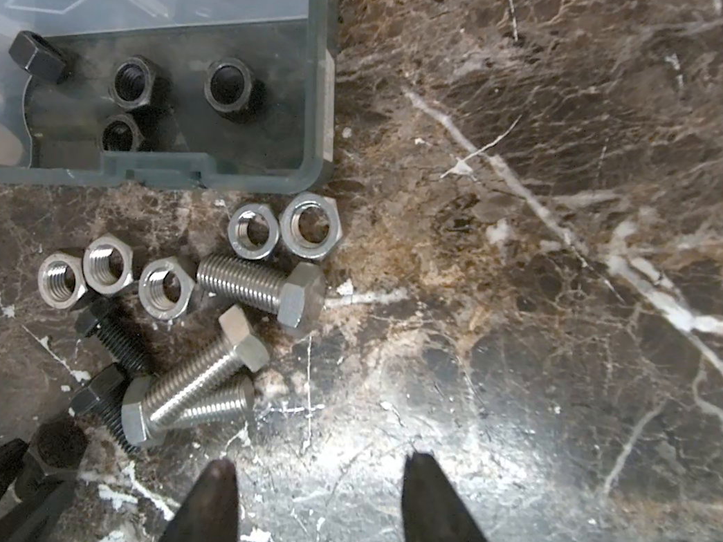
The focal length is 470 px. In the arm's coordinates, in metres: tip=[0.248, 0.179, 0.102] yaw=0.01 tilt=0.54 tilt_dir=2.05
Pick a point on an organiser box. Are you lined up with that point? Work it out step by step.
Organiser box: at (323, 21)
Spot straight below the gripper: (379, 355)
Error right in the image ≈ -0.009 m
Error up in the image ≈ 0.107 m
Image right, in the arm's axes = (cos(yaw), sin(yaw)) = (cos(0.01), sin(0.01)) = (1.000, 0.010)
Image up, in the arm's axes = (-sin(yaw), cos(yaw)) = (-0.010, 1.000)
Move = error right × image right + error up × image up = -0.009 × (1.000, 0.010) + 0.107 × (-0.010, 1.000) = (-0.010, 0.107) m
Goal = tip + move = (0.248, 0.179) + (-0.010, 0.107) = (0.238, 0.286) m
Distance to move = √((-0.010)² + 0.107²) = 0.107 m
Lined up (within 0.02 m)? 0.107 ≥ 0.02, so no
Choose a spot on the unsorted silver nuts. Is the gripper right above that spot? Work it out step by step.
Unsorted silver nuts: at (106, 266)
Spot straight below the gripper: (379, 355)
Error right in the image ≈ -0.120 m
Error up in the image ≈ 0.032 m
Image right, in the arm's axes = (cos(yaw), sin(yaw)) = (cos(0.01), sin(0.01)) = (1.000, 0.010)
Image up, in the arm's axes = (-sin(yaw), cos(yaw)) = (-0.010, 1.000)
Move = error right × image right + error up × image up = -0.120 × (1.000, 0.010) + 0.032 × (-0.010, 1.000) = (-0.120, 0.031) m
Goal = tip + move = (0.248, 0.179) + (-0.120, 0.031) = (0.128, 0.210) m
Distance to move = √((-0.120)² + 0.031²) = 0.124 m
Lined up (within 0.02 m)? 0.124 ≥ 0.02, so no
